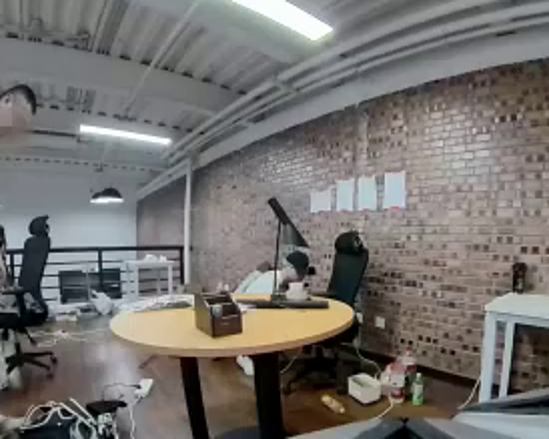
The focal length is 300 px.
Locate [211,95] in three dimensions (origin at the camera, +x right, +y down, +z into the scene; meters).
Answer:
(-0.872, -1.601, 4.150)

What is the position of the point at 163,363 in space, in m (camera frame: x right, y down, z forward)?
(-1.106, 1.271, 2.768)

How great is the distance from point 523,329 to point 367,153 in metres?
2.005

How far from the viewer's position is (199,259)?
5.804 metres

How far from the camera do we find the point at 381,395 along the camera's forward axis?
177.9 centimetres

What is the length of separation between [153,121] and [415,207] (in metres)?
4.785

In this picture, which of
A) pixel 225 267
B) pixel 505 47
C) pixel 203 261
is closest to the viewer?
pixel 505 47

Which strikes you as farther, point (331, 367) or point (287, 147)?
point (287, 147)

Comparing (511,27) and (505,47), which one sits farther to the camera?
(505,47)

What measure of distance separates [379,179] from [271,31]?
1.630 metres

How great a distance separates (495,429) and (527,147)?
2.220 metres

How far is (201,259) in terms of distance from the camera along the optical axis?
5730 mm

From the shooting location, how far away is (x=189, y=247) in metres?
6.059

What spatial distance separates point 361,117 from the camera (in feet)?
9.274

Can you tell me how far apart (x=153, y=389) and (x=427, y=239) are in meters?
2.438

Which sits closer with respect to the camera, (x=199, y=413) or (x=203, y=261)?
(x=199, y=413)

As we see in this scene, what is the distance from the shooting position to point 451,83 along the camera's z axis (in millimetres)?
2075

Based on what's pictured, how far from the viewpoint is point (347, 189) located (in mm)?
2874

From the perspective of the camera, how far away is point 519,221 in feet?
5.004

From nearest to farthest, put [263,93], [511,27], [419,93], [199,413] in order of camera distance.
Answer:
[199,413], [511,27], [419,93], [263,93]

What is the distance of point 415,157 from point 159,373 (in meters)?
2.824

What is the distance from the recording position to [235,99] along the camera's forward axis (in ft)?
14.244

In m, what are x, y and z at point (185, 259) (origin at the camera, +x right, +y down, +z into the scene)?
(-1.679, 0.710, 5.974)
